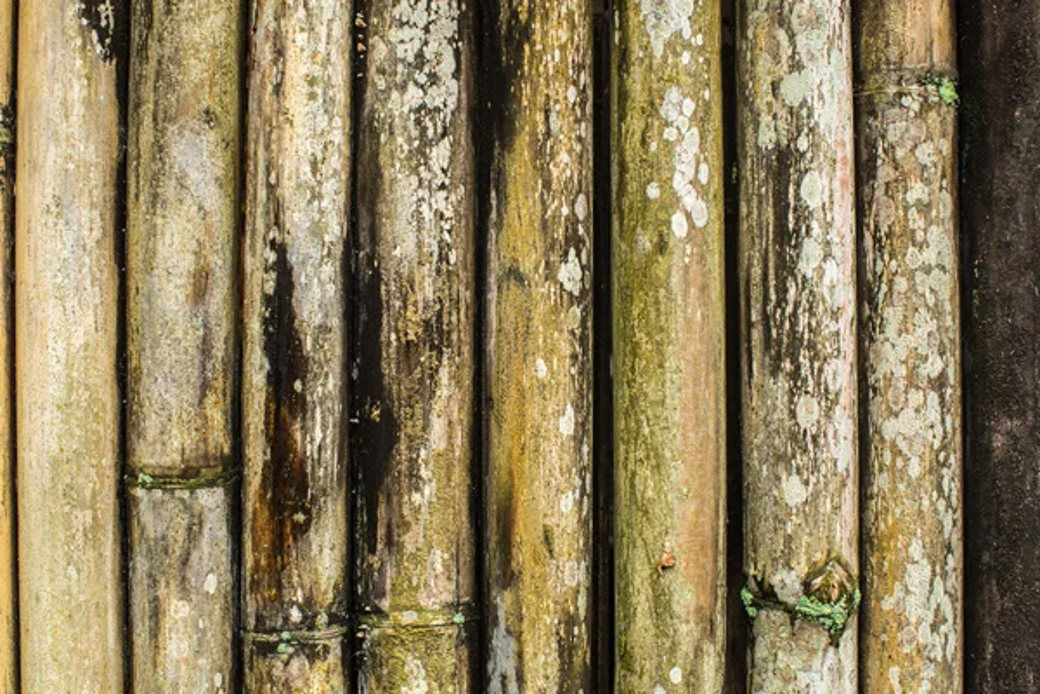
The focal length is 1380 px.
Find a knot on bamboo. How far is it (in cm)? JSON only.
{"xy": [416, 618], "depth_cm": 92.9}
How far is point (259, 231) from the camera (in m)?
0.928
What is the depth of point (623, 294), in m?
0.929
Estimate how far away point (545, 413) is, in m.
0.925
